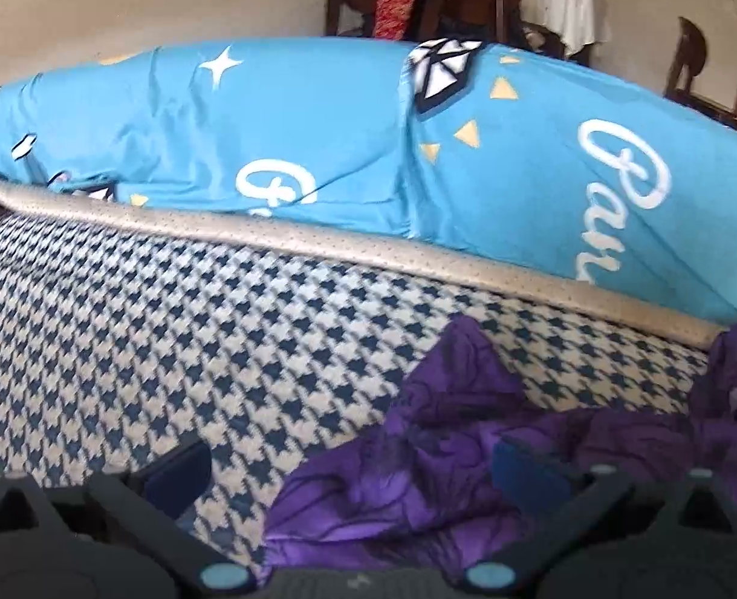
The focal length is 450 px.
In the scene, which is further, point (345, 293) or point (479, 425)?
point (345, 293)

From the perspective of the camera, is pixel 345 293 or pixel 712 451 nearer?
pixel 712 451

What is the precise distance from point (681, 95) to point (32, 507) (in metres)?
2.692

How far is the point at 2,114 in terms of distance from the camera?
45.4 centimetres

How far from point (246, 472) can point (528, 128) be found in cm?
31.2

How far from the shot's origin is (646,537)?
60 mm

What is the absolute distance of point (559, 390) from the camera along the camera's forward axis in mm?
271

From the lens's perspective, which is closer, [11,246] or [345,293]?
[345,293]

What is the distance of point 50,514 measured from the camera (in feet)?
0.203

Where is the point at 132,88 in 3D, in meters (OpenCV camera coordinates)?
(-0.249, -0.231, 0.396)

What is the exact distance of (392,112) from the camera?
1.124ft

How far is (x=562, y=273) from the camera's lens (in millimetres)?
352

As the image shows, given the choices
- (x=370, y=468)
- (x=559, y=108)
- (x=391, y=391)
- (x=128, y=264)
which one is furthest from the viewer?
(x=128, y=264)

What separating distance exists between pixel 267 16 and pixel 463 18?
685 millimetres

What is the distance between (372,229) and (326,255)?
4.6 centimetres

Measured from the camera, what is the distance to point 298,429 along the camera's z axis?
25.3 centimetres

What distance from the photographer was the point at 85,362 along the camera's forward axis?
0.287 metres

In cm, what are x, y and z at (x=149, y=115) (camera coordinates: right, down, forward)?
(-22.3, -19.5, 40.0)

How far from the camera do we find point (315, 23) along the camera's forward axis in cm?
152.5

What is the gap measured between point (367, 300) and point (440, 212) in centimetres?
9.7

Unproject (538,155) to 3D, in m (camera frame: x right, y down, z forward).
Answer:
(0.132, -0.114, 0.323)

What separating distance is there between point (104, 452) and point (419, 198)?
29.8 centimetres

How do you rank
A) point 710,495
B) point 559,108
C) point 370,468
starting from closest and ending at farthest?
1. point 710,495
2. point 370,468
3. point 559,108
